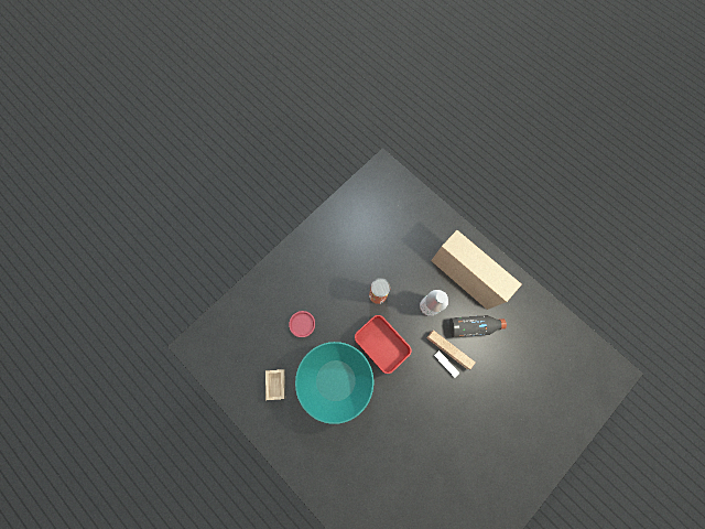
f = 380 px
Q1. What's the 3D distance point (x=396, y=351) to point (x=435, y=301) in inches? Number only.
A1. 8.5

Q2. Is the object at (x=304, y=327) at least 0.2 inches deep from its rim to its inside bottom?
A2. yep

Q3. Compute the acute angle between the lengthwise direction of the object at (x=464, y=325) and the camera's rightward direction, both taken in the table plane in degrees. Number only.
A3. 4

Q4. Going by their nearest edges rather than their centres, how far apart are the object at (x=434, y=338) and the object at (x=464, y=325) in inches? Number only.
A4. 0.8

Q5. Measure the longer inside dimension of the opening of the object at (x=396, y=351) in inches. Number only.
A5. 5.6

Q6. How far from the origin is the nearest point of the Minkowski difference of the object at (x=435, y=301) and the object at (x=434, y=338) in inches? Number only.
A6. 1.7

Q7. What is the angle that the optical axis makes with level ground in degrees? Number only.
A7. 76

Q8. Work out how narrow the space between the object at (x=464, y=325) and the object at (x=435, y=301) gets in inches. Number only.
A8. 1.5

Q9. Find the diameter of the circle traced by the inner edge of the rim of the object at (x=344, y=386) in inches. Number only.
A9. 8.1

